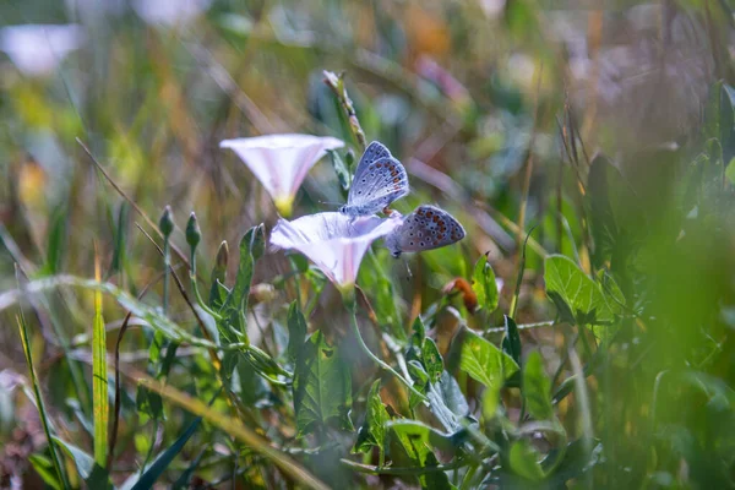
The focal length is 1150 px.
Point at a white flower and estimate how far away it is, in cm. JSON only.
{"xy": [333, 241], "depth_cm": 22.0}
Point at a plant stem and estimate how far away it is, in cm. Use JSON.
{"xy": [369, 352], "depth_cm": 21.5}
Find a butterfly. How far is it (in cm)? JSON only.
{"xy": [424, 232], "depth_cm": 22.8}
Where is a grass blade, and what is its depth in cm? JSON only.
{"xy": [99, 379], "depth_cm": 24.4}
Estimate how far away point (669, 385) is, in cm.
21.1
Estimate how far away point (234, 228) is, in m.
0.35
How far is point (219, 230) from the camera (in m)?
0.33
